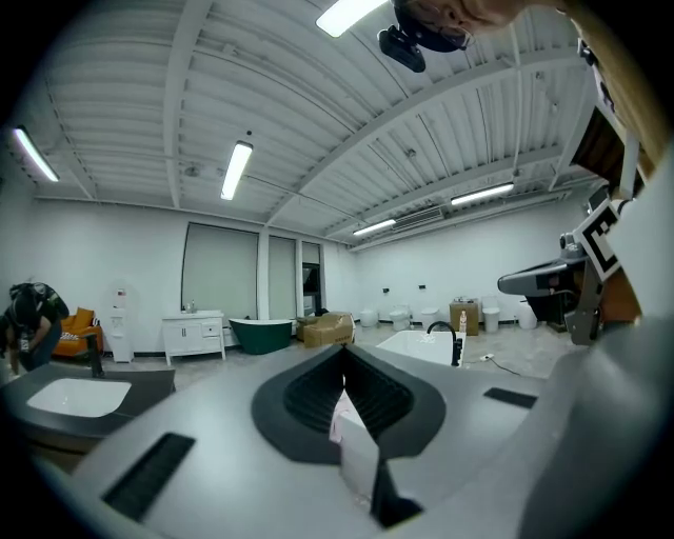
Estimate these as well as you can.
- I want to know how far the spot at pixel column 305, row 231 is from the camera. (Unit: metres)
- 4.046 metres
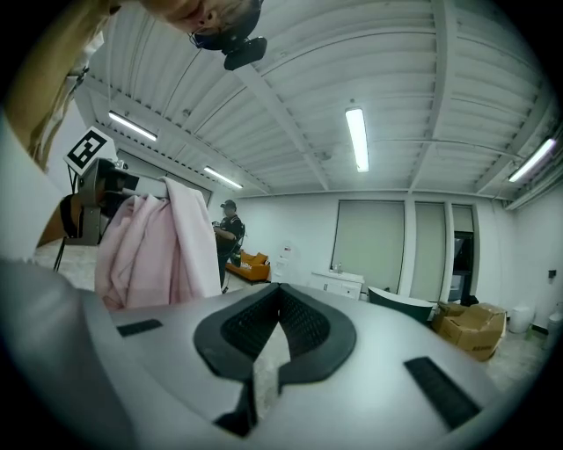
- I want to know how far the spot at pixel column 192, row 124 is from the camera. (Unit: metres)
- 1.812 metres
